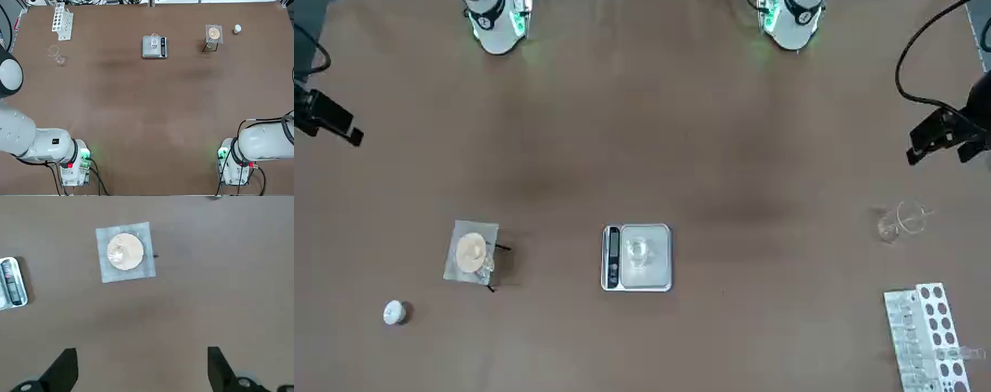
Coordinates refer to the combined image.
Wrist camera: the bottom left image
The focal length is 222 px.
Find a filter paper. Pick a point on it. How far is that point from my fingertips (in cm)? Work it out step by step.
Where the fingertips would meet: at (144, 348), depth ≈ 15.6 cm
Filter paper: at (125, 252), depth ≈ 49.8 cm
Forward = object depth − fingertip depth = 49.8 − 15.6 = 34.2 cm
Right of the fingertips ≈ -6.0 cm
Down from the fingertips ≈ -9.7 cm
Total distance = √(forward² + right² + down²) = √(34.2² + (-6.0)² + (-9.7)²) = 36.1 cm
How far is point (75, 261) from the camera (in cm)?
64.5
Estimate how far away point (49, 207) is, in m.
0.631
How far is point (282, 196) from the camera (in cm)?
57.6
